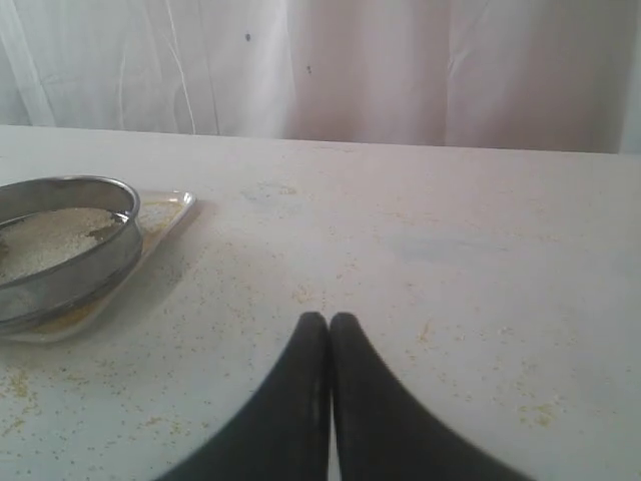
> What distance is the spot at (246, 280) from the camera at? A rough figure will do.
I'd estimate 449 mm.
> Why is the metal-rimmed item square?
It isn't square; the metal-rimmed item is round.
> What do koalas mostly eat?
Eucalyptus leaves
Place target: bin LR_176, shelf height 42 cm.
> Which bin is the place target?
The place target is bin LR_176.
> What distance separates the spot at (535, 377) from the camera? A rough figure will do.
About 332 mm from the camera.
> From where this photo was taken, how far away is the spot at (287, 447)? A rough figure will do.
It's 66 mm away.
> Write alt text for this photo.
A round metal sieve rests on a tray at the left of a pale table scattered with yellowish crumbs.
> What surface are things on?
A pale, speckled tabletop
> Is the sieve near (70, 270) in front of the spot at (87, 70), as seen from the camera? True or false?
true
